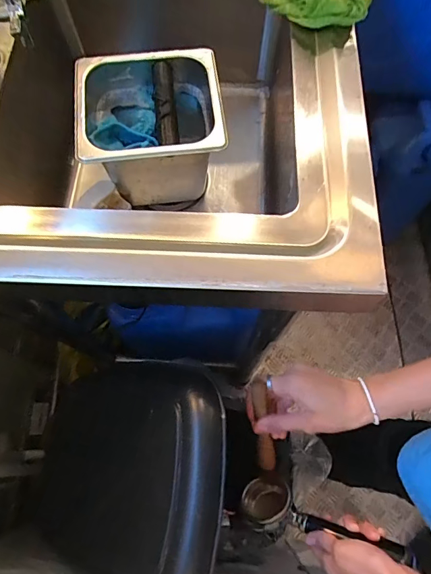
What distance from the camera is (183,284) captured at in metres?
0.33

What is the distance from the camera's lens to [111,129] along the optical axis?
19.08 inches

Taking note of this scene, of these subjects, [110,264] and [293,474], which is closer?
[110,264]

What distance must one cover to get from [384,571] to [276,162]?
53.9 cm

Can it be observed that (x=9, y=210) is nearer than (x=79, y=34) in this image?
Yes

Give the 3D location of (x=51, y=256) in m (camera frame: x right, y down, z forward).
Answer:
(-0.141, -0.026, 0.341)

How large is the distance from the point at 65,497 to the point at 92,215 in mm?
663

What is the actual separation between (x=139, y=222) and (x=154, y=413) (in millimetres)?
718

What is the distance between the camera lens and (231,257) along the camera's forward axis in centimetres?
34.2

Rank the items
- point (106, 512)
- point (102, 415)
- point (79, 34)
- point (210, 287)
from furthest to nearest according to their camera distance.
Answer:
point (102, 415) > point (106, 512) > point (79, 34) > point (210, 287)

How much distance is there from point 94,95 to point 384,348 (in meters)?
0.99

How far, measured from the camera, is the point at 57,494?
779 mm

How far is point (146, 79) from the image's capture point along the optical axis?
521 millimetres

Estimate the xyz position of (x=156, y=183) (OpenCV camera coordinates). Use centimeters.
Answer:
(-7.8, -13.9, 53.1)

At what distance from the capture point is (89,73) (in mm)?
490

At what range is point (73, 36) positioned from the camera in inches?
22.06

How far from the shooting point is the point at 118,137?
49.8cm

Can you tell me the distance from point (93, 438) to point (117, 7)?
82.6 centimetres

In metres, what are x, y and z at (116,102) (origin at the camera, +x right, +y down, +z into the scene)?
(-0.133, -0.246, 0.531)

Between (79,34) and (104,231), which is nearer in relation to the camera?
(104,231)

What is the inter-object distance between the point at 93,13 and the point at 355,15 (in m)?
0.35

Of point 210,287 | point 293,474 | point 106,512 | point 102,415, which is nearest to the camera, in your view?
point 210,287

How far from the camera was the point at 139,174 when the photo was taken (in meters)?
0.51
